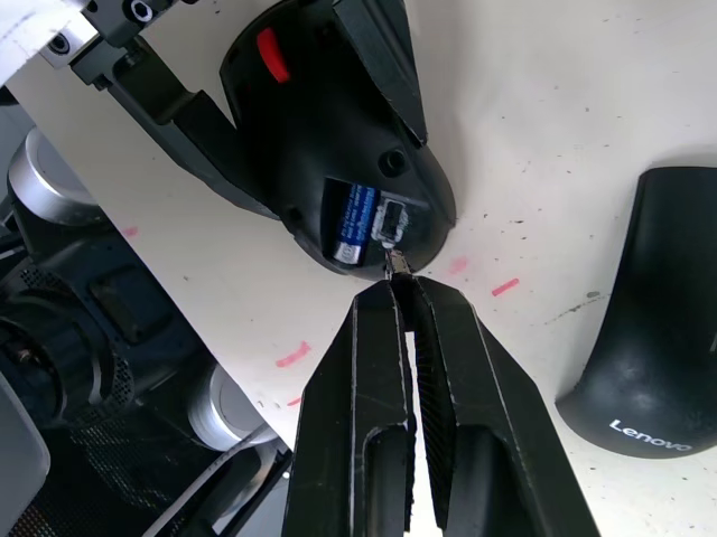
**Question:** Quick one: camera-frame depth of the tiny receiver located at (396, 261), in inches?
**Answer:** Estimated at 5 in.

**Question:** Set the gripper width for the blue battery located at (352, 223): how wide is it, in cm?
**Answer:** 1 cm

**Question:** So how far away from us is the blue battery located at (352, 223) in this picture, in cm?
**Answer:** About 15 cm from the camera.

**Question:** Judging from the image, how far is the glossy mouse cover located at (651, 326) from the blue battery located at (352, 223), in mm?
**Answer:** It's about 103 mm.

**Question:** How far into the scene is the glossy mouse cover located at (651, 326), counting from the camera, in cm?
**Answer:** 14 cm, roughly.

